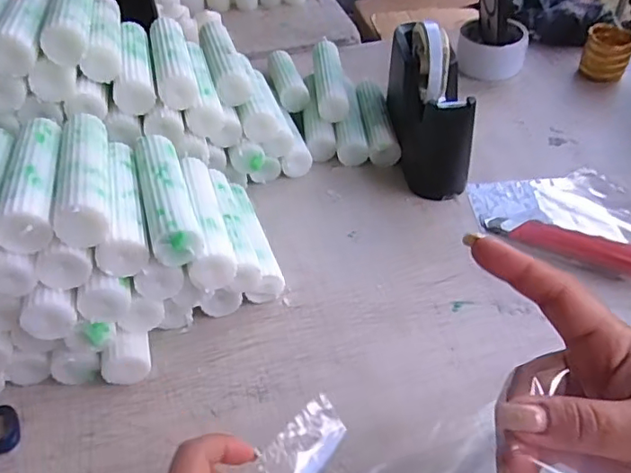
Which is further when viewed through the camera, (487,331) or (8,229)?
(487,331)

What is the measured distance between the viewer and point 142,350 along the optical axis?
0.412m

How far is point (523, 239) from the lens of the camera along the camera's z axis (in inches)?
19.90

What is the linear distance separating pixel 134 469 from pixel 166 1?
68.6 centimetres

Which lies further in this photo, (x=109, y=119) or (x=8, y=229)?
(x=109, y=119)

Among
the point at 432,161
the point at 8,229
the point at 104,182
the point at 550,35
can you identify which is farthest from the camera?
the point at 550,35

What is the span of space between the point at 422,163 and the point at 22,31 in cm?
35.5

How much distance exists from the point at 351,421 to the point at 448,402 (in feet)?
0.229

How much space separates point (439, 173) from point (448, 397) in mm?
234

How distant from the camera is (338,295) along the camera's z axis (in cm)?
47.6

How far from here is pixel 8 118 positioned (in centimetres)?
45.1

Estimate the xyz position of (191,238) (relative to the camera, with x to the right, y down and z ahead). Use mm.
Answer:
(-82, 1, 372)

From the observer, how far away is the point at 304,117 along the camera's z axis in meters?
0.647

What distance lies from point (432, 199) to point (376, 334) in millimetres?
184

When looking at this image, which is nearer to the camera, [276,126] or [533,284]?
[533,284]

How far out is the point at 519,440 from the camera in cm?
22.9

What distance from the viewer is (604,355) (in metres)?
0.242

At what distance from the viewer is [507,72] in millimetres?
743

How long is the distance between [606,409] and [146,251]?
279mm

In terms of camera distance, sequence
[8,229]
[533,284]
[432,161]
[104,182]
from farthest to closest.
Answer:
1. [432,161]
2. [104,182]
3. [8,229]
4. [533,284]

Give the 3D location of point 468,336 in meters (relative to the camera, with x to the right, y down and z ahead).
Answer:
(0.118, 0.077, 0.433)

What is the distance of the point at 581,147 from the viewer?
61.3 cm

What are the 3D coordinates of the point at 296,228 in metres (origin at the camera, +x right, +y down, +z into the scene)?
(-0.019, -0.007, 0.544)
